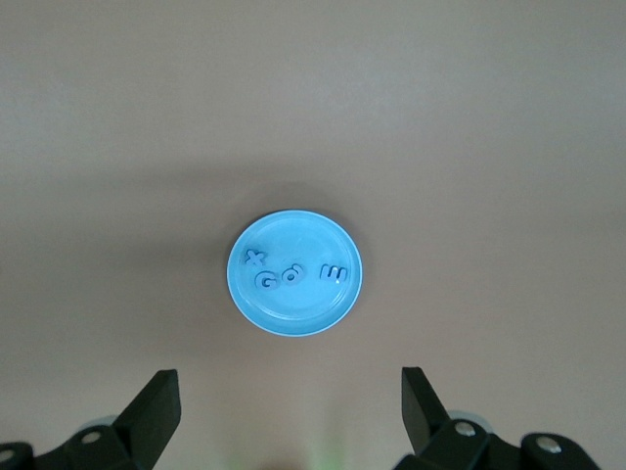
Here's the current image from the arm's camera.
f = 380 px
The blue plate sits 58.9 cm from the camera.
Measured from the camera, the blue letters are 57.2 cm away.
From the image, the width of the blue plate is estimated at 19.7 cm.
Measured in 3D, the distance from the blue letters at (291, 275) to the blue plate at (294, 317) is 6.9 cm.
